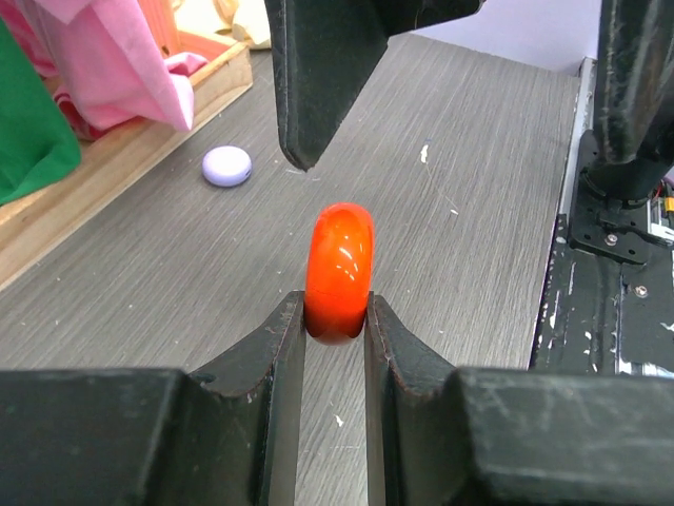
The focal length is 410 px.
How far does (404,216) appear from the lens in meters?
0.404

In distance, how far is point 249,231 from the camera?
38.2cm

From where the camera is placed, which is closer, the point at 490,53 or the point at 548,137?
the point at 548,137

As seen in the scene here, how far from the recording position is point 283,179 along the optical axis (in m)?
0.428

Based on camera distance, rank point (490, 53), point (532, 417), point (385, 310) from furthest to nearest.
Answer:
point (490, 53) > point (385, 310) > point (532, 417)

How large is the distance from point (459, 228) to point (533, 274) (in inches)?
3.08

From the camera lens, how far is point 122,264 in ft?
1.157

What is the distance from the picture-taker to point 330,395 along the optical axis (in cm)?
29.4

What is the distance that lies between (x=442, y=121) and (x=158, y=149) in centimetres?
33.0

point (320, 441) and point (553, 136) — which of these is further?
point (553, 136)

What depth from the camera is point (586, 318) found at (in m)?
0.343

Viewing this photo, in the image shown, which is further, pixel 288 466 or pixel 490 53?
pixel 490 53

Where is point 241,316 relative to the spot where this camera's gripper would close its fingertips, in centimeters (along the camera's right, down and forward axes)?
(-7.4, 3.2, 17.9)

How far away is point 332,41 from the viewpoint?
5.28 inches

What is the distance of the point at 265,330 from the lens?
104mm

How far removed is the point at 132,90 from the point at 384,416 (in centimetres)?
34.6

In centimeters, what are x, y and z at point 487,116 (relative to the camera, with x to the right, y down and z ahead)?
(18.9, -17.4, 52.0)

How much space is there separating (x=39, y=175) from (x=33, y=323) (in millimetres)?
118

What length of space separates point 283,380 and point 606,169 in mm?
441

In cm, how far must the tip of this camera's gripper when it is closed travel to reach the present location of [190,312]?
21.4

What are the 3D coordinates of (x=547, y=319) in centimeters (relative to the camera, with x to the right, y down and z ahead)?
(17.5, 5.4, 34.1)

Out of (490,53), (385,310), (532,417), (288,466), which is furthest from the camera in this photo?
(490,53)

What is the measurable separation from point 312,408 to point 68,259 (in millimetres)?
245

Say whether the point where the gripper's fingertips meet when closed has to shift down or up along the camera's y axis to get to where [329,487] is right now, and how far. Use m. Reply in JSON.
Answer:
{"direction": "down", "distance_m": 0.129}

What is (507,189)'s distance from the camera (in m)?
0.437

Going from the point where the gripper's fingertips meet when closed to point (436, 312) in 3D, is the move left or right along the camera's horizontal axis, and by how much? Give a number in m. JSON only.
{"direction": "right", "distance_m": 0.084}

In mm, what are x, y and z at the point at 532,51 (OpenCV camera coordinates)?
(310, -323, 650)
